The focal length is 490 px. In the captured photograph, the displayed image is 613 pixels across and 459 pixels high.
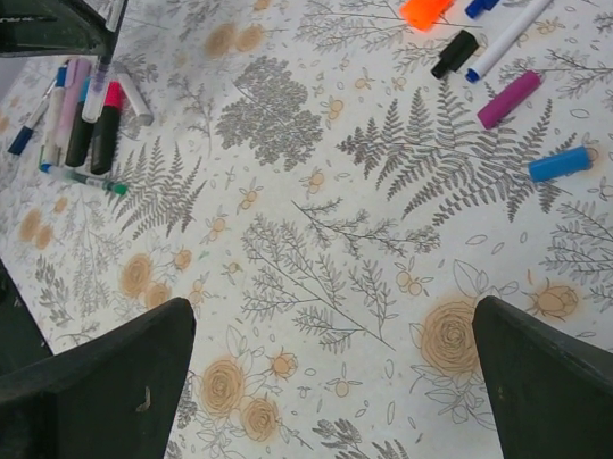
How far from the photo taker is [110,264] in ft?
1.532

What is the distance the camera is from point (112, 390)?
0.318 ft

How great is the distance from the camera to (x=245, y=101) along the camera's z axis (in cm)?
43.7

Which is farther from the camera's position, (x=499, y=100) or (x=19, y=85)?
(x=19, y=85)

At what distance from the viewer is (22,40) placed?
1.161 feet

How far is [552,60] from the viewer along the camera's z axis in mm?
292

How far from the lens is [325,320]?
31.9 cm

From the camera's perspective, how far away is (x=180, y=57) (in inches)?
20.35

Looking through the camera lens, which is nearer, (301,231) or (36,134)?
(301,231)

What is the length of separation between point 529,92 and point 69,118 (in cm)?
49.9

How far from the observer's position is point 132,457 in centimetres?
10.6

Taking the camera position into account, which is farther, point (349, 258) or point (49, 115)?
point (49, 115)

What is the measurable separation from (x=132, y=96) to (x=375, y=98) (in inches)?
11.29

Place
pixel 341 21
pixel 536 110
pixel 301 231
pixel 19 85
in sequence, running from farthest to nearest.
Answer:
pixel 19 85
pixel 341 21
pixel 301 231
pixel 536 110

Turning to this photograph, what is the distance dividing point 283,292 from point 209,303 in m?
0.069

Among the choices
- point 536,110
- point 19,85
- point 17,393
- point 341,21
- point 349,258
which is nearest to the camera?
point 17,393

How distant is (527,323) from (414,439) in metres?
0.178

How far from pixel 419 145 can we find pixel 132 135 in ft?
1.055

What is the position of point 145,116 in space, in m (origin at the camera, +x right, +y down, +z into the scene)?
(-0.160, -0.113, 0.506)

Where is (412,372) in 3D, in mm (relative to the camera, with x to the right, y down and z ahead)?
(61, 82, 277)

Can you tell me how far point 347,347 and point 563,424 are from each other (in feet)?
0.726

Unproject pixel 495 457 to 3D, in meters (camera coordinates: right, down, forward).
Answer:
(0.096, 0.115, 0.238)

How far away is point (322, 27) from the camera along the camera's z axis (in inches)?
16.29
